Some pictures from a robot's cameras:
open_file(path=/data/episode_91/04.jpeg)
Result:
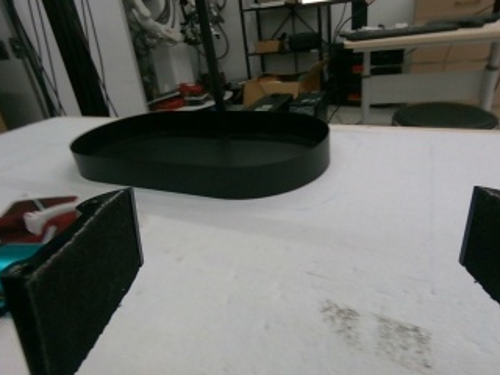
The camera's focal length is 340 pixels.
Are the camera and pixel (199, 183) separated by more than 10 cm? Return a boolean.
True
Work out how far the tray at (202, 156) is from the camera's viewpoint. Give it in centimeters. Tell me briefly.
38.3 cm.
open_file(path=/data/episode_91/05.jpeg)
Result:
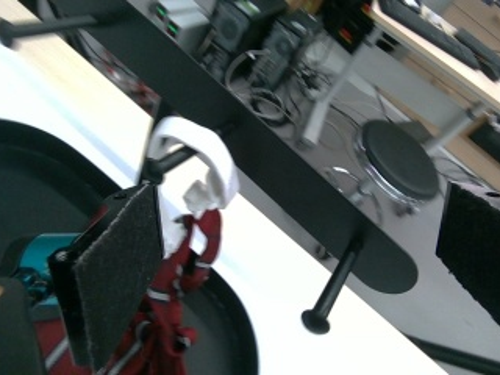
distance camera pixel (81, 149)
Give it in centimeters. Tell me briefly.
31.3 cm, roughly.
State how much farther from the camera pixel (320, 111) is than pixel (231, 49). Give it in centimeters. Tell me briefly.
About 33.2 cm.
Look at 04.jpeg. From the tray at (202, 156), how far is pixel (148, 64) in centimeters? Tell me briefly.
Approximately 300.2 cm.
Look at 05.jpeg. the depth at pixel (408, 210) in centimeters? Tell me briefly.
170.8 cm or so.
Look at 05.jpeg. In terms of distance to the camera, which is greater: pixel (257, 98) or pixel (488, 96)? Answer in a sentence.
I'd go with pixel (257, 98).
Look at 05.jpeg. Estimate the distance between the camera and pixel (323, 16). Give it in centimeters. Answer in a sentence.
Its depth is about 249.4 cm.
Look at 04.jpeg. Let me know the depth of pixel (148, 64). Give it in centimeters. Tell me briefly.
306.1 cm from the camera.
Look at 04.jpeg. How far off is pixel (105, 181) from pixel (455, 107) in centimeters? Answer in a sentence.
I'd say 120.7 cm.
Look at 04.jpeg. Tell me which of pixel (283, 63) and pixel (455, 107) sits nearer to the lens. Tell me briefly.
Going with pixel (455, 107).
